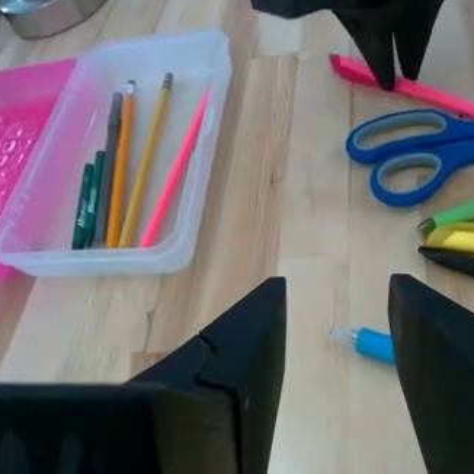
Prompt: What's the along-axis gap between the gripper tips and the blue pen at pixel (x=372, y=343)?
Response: The blue pen at pixel (x=372, y=343) is 10.6 centimetres ahead.

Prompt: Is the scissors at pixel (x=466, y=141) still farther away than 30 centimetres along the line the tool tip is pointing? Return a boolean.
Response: false

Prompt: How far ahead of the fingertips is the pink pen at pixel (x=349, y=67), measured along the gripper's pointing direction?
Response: Approx. 28.5 centimetres.

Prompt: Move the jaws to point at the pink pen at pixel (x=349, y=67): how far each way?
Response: 3.0 centimetres to the right and 4.0 centimetres up.

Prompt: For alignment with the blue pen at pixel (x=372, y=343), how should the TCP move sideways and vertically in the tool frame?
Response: Shift 2.8 centimetres to the right and 8.7 centimetres down.

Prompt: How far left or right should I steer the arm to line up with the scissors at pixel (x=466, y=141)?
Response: Approximately 9.7 centimetres to the right.

